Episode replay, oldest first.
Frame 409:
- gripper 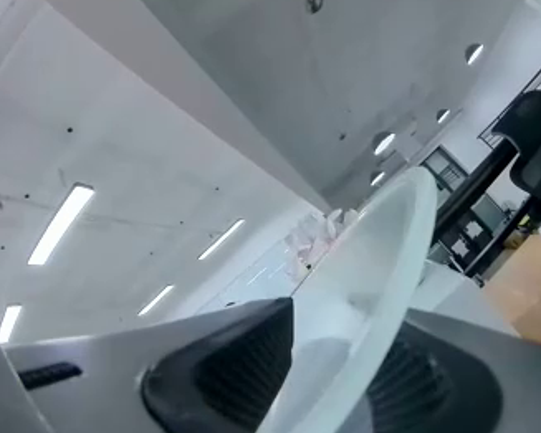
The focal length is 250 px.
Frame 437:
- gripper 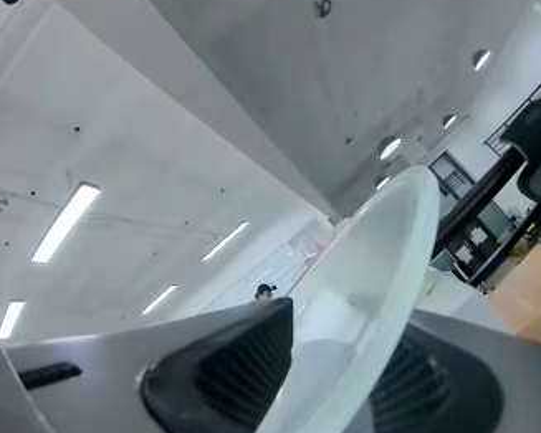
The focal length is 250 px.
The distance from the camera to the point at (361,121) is 12.1 ft.
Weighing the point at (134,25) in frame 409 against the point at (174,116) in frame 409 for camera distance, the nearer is the point at (134,25) in frame 409.
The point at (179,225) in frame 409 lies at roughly 13.8 ft from the camera.
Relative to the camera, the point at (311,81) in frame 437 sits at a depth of 8.7 ft.
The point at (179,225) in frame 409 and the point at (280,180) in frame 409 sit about 7.7 ft from each other.
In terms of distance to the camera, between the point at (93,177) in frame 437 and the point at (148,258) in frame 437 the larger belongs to the point at (148,258) in frame 437.
